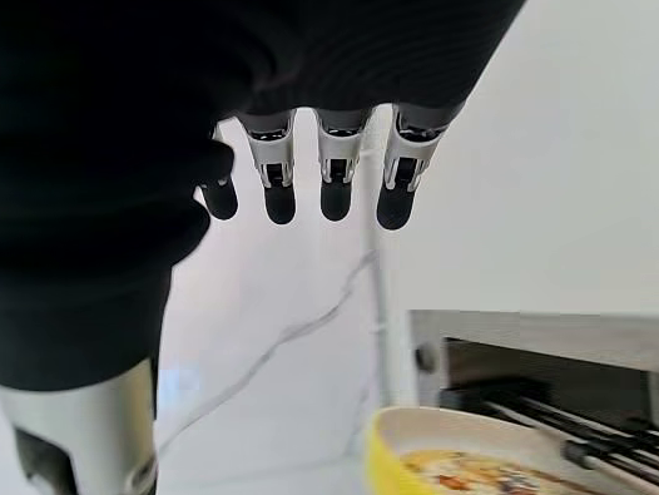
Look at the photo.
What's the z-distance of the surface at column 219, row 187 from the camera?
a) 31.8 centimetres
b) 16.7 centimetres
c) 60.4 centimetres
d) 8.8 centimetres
b
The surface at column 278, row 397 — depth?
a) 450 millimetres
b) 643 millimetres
a
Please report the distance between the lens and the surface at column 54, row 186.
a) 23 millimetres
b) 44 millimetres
b
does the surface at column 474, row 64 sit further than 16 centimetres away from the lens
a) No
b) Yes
a
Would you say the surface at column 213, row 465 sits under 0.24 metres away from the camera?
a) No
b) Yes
a
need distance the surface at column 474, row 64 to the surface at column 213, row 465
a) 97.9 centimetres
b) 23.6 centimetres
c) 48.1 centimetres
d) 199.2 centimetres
c
